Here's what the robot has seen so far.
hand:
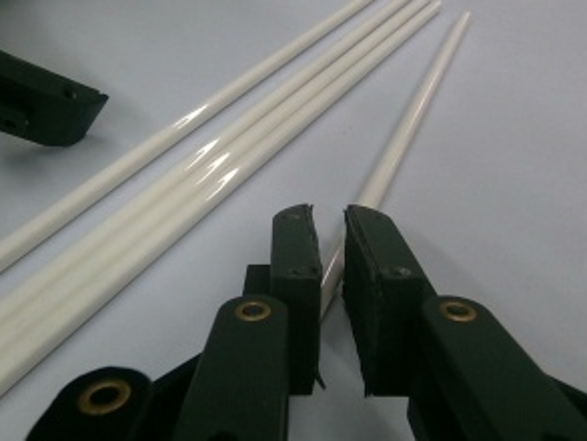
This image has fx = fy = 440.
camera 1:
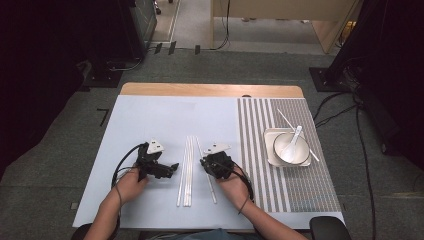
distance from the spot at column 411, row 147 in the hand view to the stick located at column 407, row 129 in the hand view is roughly 0.007 m
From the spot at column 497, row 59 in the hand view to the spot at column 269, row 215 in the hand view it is 0.097 m.
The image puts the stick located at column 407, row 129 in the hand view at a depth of 0.134 m.
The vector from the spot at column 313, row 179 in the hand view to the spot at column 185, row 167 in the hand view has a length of 0.039 m.
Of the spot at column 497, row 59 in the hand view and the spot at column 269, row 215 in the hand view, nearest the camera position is the spot at column 269, row 215 in the hand view.
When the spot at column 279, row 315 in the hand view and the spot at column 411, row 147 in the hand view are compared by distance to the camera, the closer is the spot at column 279, row 315 in the hand view.
